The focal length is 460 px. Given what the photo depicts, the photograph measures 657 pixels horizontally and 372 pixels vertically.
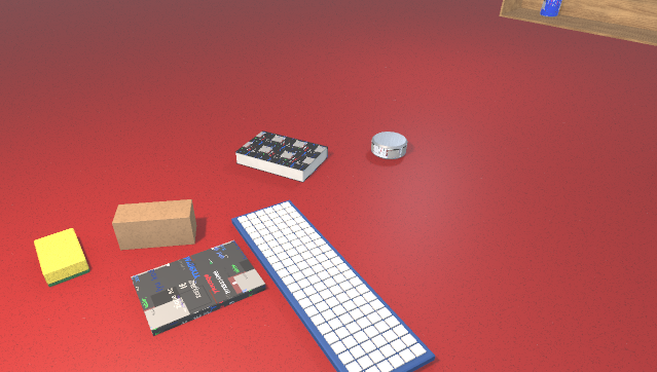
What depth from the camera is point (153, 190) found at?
38.52 inches

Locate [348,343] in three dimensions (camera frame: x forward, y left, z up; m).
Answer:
(0.643, -0.027, -0.225)

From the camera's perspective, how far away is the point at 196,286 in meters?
0.728

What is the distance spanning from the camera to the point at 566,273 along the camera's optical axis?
0.805m

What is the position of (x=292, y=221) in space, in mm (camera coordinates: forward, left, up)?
(875, 70, -69)

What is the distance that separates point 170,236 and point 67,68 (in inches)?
45.80

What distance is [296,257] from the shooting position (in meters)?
0.790

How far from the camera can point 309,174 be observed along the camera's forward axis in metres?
1.047

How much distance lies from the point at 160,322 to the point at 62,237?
28.5 centimetres

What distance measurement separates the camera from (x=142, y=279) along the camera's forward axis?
73.6cm

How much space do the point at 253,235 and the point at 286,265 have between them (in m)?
0.102

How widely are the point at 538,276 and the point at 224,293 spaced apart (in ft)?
1.730

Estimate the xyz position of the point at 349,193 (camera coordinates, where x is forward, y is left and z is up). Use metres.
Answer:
(0.989, -0.043, -0.017)

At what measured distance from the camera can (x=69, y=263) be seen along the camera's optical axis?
734 millimetres

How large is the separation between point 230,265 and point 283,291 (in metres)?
0.110

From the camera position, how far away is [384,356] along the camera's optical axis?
632mm

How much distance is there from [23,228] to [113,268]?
0.813ft

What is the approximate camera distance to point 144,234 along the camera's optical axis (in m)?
0.803
